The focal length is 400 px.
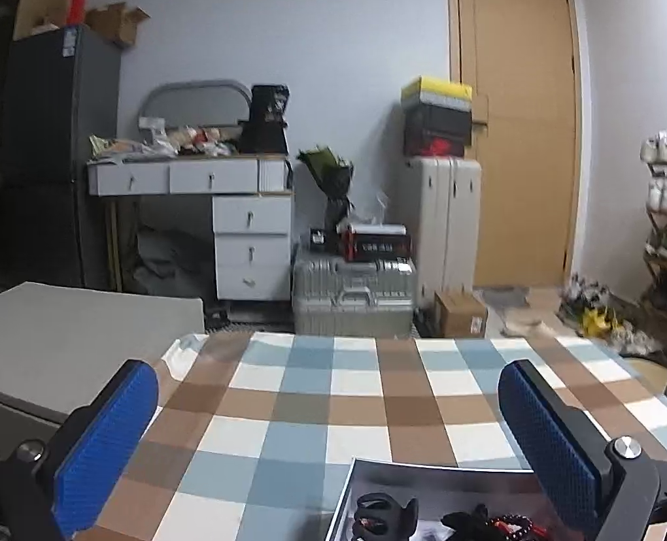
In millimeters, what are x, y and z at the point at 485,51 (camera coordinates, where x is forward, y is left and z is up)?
(1965, -890, 1260)

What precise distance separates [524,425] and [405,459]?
308mm

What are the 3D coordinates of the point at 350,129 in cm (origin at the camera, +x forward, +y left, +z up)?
(205.7, -9.1, 75.3)

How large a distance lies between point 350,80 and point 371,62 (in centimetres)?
15.6

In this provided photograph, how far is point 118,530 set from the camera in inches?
9.37

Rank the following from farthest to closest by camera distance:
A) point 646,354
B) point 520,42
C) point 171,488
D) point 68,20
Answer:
1. point 520,42
2. point 68,20
3. point 646,354
4. point 171,488

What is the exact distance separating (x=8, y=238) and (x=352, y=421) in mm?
2134

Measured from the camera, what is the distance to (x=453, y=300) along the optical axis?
163.4 centimetres

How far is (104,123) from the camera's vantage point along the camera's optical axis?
5.863ft

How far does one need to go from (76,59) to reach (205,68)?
733 mm

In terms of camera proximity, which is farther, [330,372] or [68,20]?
[68,20]

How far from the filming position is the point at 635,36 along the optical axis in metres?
1.473

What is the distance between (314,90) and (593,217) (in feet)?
6.094

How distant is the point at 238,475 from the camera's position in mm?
329

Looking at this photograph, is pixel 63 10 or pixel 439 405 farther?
pixel 63 10

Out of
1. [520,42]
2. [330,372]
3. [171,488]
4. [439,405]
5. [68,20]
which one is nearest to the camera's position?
[171,488]

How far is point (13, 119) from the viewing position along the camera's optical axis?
144.9 centimetres

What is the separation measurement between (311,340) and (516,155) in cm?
203.1

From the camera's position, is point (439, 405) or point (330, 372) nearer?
point (439, 405)

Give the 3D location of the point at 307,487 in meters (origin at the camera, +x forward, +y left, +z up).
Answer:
(0.320, 0.022, -0.193)

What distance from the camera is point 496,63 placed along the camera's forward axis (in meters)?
1.987

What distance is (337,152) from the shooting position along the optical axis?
2087 mm

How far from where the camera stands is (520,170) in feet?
7.085
